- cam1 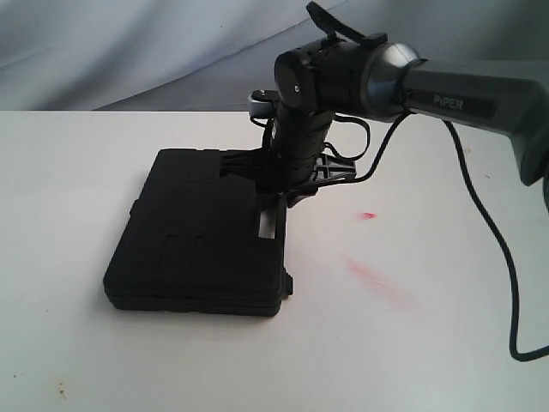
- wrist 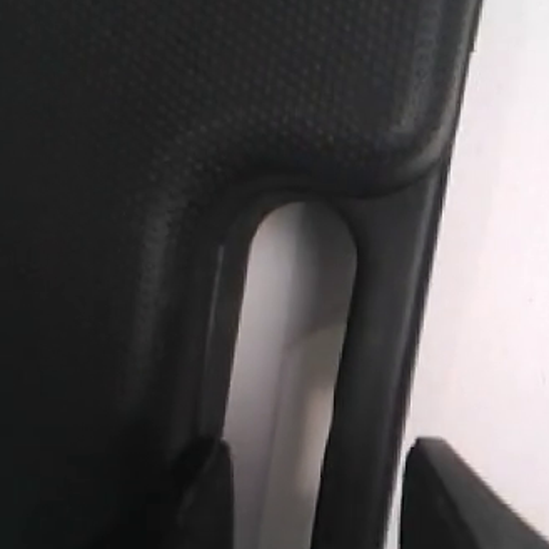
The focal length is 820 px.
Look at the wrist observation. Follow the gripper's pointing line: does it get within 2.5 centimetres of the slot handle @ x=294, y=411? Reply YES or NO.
YES
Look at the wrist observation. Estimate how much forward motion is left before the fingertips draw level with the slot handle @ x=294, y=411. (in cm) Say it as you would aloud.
seven centimetres
